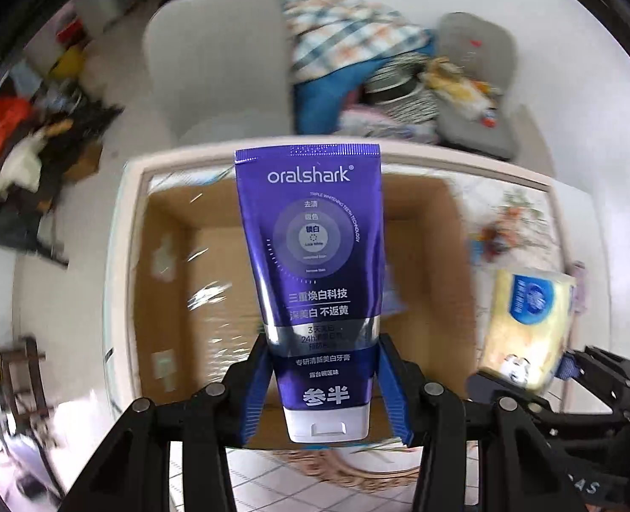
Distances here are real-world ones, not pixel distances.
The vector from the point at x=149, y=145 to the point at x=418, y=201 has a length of 149.1 cm.
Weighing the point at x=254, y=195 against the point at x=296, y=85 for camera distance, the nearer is the point at x=254, y=195.
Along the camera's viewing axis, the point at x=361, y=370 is 10.7 cm out.
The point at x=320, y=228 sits 9.7 cm from the camera.
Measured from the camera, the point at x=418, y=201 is 30.5 cm away.
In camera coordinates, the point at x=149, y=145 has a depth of 117.0 cm.
